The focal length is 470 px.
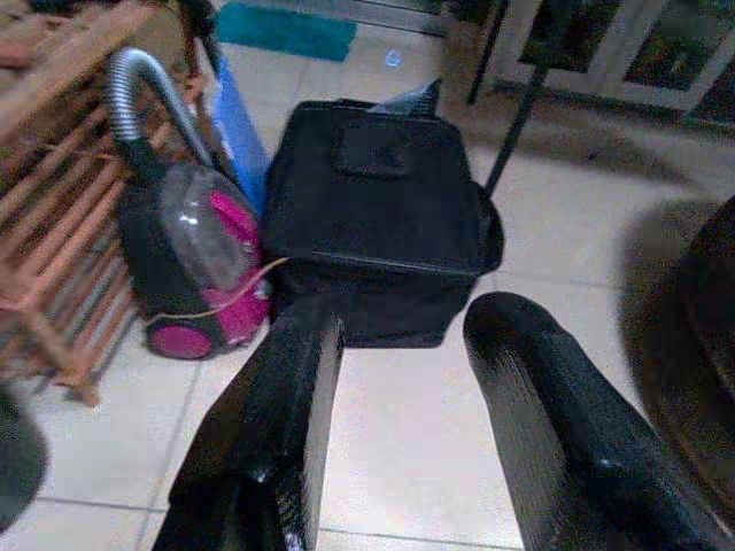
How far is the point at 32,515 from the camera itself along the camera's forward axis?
613 millimetres

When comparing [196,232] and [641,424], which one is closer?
[641,424]

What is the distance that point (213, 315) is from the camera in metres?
0.700

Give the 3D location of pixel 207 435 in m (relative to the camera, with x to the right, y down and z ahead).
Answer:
(-0.021, 0.021, 0.062)

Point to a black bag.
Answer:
(379, 217)

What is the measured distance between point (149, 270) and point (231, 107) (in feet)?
1.263

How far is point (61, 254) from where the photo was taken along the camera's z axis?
557 millimetres

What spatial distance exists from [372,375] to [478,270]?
0.265 meters

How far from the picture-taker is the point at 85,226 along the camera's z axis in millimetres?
588

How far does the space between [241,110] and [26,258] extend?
0.540 m

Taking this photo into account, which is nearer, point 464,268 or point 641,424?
point 641,424

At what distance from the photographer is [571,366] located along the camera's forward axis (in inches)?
2.66

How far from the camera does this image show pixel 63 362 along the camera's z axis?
24.58 inches

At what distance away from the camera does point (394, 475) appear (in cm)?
72.8

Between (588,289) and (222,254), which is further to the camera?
(588,289)

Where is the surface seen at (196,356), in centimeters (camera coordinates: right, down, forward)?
(-28.2, 13.3, 76.7)

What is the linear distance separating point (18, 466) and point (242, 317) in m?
0.333

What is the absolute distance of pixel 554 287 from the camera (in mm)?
1064
